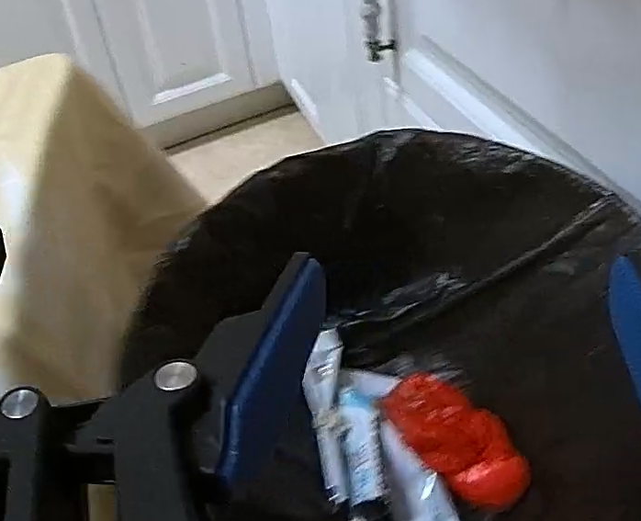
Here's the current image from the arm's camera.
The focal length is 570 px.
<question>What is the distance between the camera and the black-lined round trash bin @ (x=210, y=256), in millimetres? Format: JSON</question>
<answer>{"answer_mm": 322}</answer>
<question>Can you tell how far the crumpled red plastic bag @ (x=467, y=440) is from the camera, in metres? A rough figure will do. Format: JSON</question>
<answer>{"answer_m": 0.29}</answer>
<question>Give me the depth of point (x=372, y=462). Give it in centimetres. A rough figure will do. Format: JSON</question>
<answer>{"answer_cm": 29}</answer>
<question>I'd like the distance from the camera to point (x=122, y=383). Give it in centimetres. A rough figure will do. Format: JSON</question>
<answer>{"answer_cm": 26}</answer>
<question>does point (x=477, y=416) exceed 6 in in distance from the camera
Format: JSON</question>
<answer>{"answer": true}</answer>
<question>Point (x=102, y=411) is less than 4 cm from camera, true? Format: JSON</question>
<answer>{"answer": false}</answer>
